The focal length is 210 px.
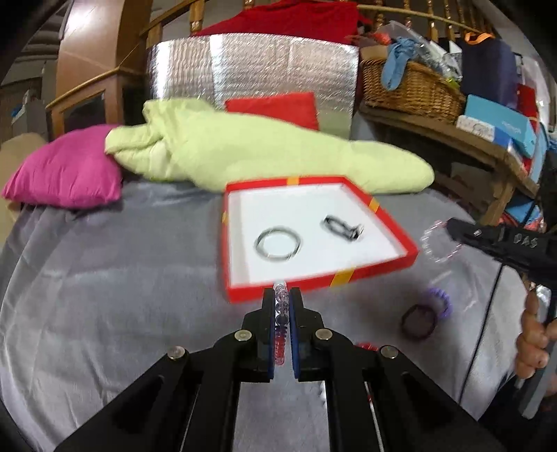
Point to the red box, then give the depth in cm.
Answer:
(313, 282), 23.7 cm

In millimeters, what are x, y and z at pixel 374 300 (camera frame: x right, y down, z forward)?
(115, 75, 231)

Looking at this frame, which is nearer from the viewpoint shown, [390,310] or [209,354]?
[209,354]

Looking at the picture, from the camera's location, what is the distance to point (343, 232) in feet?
1.09

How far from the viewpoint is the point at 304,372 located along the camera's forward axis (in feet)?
0.20

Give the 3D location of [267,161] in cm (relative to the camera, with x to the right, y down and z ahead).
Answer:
(-2.2, -15.9, 42.0)

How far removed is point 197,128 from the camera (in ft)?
1.25

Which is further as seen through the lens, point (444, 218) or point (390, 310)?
point (444, 218)

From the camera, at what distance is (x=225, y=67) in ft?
2.33

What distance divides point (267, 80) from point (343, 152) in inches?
25.69

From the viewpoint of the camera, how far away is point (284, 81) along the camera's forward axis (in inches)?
31.45

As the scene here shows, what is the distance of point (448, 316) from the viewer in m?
0.20

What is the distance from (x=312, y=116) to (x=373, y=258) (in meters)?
0.82

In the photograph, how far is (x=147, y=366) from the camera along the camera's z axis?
0.15 meters

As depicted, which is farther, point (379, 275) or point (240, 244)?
point (240, 244)

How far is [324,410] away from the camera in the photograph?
0.444 ft

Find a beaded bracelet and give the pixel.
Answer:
(280,315)

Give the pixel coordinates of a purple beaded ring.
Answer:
[440, 303]

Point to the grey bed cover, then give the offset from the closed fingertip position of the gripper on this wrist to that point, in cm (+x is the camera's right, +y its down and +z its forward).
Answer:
[122, 278], offset (-21.9, 2.2, 10.9)

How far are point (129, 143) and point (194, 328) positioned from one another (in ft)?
1.38

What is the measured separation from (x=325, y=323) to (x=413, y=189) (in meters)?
0.50

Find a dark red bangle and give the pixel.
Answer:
(418, 322)
